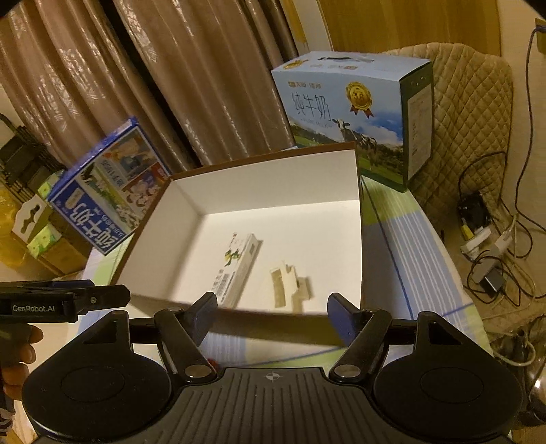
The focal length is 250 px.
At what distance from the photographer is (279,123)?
1340 mm

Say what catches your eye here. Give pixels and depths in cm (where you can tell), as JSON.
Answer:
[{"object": "quilted chair", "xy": [471, 102], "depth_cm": 41.0}, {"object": "power strip", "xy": [493, 251]}]

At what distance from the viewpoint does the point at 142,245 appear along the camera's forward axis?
38.3 cm

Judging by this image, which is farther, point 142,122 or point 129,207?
point 142,122

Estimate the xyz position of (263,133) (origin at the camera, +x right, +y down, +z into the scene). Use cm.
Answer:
(-5.5, -63.2, 147.9)

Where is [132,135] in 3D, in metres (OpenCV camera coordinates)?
(-0.297, -0.213, 0.452)

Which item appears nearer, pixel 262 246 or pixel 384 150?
pixel 384 150

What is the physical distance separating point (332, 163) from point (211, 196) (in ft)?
0.775

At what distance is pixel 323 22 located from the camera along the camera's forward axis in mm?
372

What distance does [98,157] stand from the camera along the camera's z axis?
432mm

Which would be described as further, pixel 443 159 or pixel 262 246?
pixel 443 159

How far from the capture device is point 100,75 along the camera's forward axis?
991mm

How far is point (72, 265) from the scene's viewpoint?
1046 mm

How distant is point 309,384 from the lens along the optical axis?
5.3 centimetres

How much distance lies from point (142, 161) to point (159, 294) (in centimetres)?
29.8

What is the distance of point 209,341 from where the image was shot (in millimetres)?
345

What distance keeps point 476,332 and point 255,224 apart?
15.55 inches

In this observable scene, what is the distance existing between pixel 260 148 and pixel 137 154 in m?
1.142
